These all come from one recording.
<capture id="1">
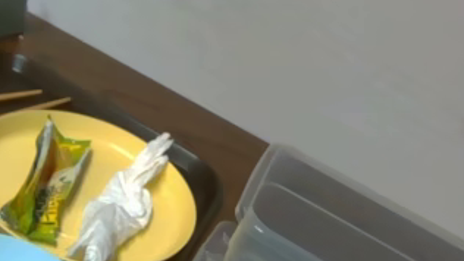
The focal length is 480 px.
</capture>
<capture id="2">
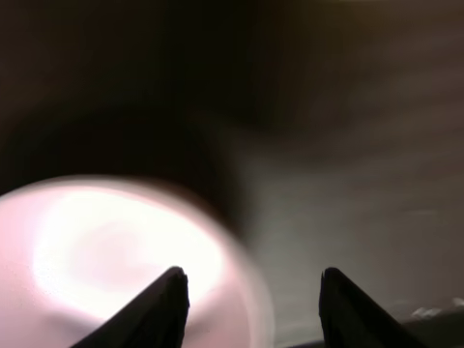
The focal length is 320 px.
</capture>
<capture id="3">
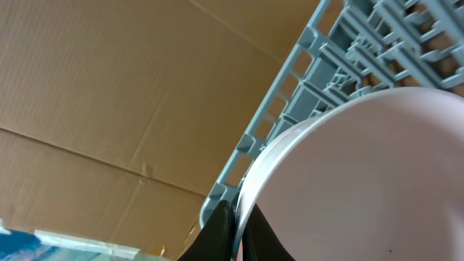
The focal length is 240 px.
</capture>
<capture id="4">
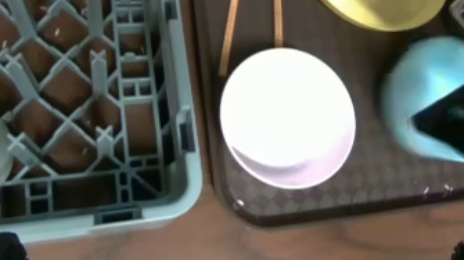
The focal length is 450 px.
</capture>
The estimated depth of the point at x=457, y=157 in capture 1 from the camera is 58.5 cm.
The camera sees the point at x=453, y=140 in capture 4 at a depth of 34.0 cm.
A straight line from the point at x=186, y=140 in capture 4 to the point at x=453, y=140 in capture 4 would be 20.2 cm long.
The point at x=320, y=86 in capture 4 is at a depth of 39.9 cm.
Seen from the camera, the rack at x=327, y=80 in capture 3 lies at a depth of 38.0 cm.
